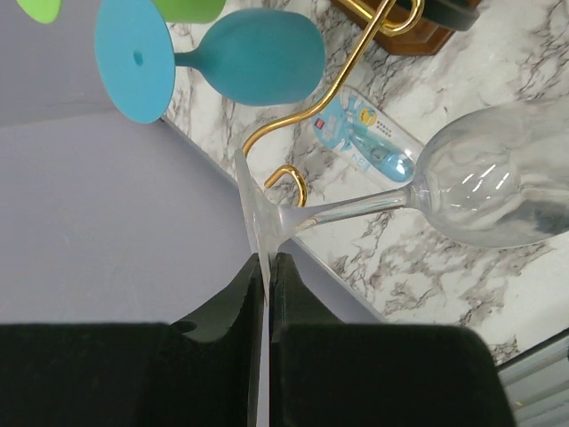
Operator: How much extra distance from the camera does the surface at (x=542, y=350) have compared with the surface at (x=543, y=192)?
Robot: 246 millimetres.
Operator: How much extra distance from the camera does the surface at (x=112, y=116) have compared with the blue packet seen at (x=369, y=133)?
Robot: 238 millimetres.
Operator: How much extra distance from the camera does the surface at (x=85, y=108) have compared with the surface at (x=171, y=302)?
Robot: 184 millimetres.
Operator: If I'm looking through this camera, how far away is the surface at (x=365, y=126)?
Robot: 418 millimetres.
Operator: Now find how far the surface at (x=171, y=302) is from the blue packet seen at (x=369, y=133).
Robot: 324 millimetres.
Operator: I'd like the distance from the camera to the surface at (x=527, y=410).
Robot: 419 millimetres.
